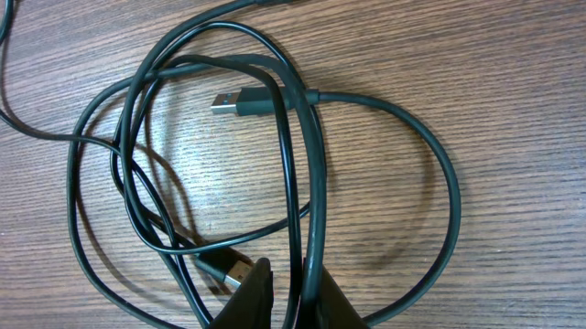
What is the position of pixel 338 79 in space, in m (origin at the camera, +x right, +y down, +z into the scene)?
(0.022, -0.038, 0.137)

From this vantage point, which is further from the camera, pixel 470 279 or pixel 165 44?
pixel 165 44

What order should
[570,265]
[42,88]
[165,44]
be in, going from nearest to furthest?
1. [570,265]
2. [165,44]
3. [42,88]

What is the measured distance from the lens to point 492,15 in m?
0.123

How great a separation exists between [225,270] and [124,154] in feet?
0.251

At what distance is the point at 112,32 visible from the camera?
16.1cm

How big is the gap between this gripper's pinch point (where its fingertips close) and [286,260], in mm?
50

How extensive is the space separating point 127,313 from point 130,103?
0.114m

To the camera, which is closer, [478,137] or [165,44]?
[478,137]

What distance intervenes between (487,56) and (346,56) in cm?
5.9

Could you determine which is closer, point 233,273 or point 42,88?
point 233,273

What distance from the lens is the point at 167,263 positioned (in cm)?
14.9

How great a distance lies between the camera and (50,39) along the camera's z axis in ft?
0.558

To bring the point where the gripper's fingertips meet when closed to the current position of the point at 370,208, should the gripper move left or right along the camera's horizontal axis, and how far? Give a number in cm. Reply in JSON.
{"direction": "right", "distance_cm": 3.6}

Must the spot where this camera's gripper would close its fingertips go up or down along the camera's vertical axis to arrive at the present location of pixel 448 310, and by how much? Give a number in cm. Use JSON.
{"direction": "down", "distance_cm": 2.9}

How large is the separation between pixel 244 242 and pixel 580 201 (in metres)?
0.143

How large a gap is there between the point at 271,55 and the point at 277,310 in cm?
12.4

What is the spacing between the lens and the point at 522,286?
0.122 meters

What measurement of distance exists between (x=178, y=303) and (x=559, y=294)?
0.174 meters

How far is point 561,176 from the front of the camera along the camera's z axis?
0.119 meters

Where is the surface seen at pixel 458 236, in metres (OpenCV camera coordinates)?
(0.072, 0.031, 0.127)

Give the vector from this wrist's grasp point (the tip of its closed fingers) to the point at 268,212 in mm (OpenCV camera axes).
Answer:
(-10, -11, 50)

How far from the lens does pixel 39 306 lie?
17.5 cm

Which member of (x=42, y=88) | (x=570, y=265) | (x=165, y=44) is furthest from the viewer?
(x=42, y=88)

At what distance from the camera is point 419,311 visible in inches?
5.15

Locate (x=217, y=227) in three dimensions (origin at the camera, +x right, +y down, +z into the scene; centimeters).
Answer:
(-3.7, 3.2, 15.0)

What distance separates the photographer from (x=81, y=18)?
0.543 feet
